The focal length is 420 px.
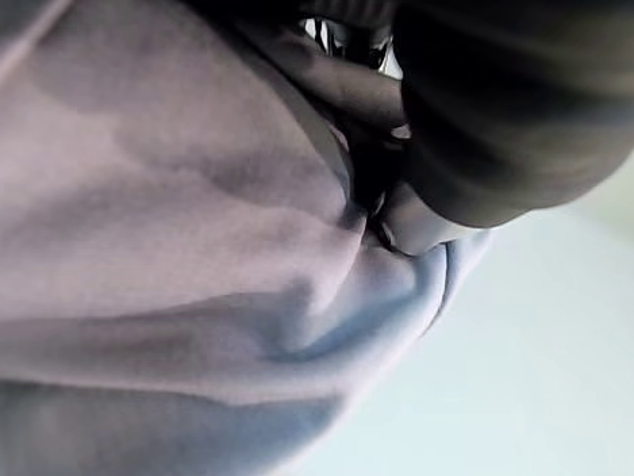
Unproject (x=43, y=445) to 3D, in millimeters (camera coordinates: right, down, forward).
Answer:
(-47, 36, 76)

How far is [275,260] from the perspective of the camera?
0.079 metres

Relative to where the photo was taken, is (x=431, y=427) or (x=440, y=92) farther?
(x=431, y=427)

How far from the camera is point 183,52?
0.080 metres

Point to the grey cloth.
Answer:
(149,246)

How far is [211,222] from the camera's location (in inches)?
3.14

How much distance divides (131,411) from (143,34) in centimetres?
6.8

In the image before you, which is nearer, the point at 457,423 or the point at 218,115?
the point at 218,115

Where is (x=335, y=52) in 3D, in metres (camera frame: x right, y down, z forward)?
(0.005, -0.050, 0.115)

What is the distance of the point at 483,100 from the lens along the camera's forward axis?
6.3 centimetres

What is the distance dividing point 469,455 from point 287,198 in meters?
0.681

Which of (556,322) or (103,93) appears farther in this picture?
(556,322)

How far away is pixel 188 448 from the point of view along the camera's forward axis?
7.7 centimetres

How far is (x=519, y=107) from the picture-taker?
6.1cm

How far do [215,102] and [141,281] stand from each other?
0.118ft

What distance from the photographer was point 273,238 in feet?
0.259

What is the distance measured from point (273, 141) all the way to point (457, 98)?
0.113 ft

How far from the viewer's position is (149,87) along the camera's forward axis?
7.8 centimetres
